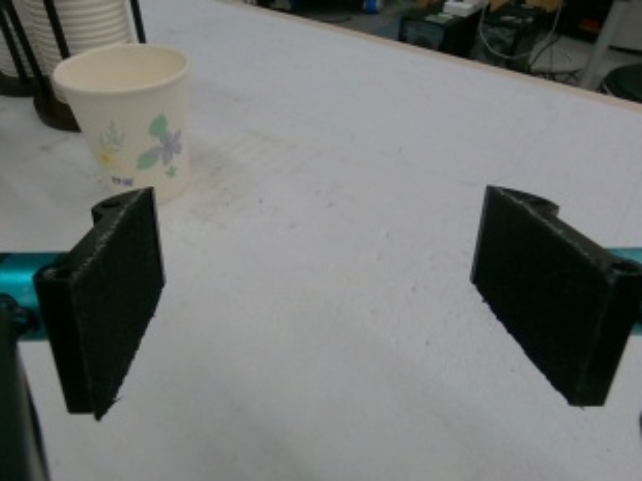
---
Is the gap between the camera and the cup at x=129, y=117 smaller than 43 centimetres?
yes
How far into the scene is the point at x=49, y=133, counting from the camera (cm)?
about 34.0 centimetres
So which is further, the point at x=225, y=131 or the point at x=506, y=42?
the point at x=506, y=42
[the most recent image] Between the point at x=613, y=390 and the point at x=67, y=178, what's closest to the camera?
the point at x=613, y=390
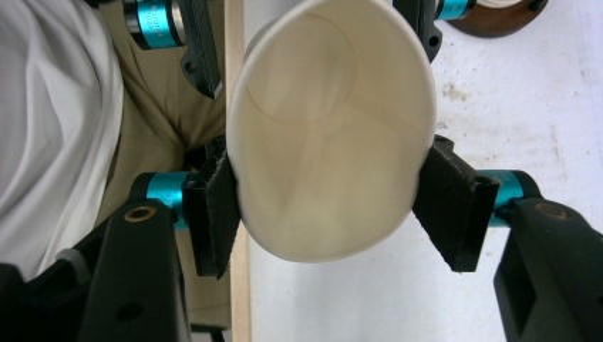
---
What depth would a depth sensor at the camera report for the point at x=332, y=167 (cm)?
about 11.9 centimetres
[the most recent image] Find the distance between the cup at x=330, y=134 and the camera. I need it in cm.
about 12.8 centimetres
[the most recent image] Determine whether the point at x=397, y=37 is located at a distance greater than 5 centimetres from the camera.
yes
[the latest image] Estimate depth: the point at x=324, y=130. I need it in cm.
about 13.0 centimetres
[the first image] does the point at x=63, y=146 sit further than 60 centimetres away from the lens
no
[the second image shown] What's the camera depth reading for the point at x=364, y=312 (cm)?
about 24.0 centimetres
